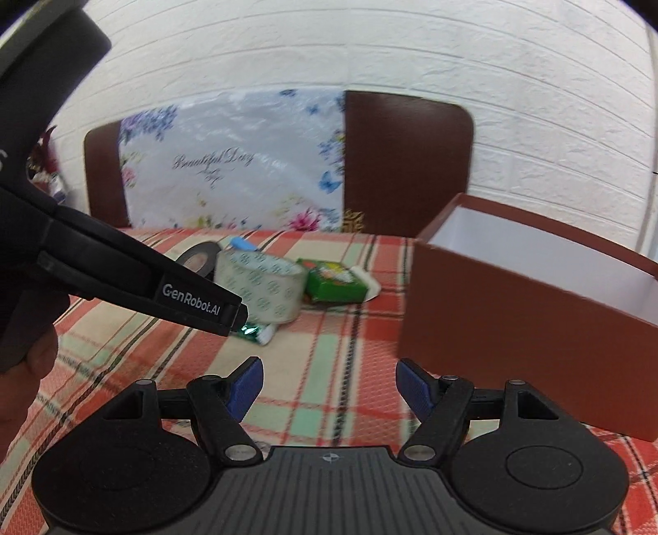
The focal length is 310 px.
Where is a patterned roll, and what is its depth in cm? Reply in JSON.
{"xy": [270, 284], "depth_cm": 24.8}
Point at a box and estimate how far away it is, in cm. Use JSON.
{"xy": [513, 292], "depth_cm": 16.1}
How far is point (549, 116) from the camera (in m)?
0.37
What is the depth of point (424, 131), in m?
0.41
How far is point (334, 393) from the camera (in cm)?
21.0
